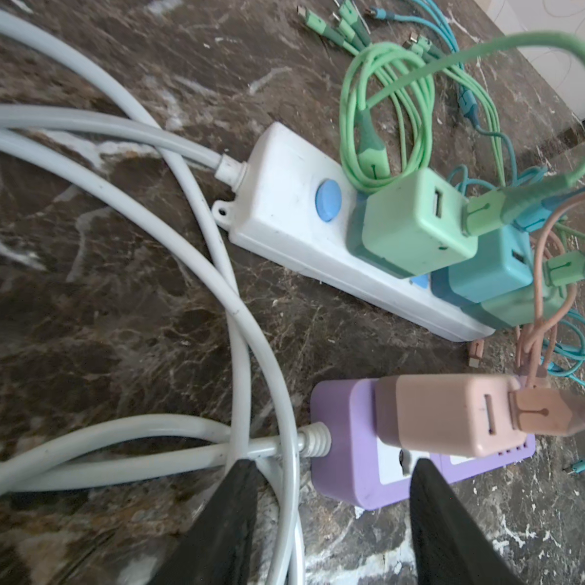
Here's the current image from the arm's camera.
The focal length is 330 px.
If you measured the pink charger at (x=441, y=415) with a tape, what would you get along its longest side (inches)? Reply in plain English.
2.1in or so.
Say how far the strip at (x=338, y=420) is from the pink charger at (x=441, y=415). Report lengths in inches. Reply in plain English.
About 1.8in apart.
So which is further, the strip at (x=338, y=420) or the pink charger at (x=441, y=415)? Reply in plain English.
Looks like the strip.
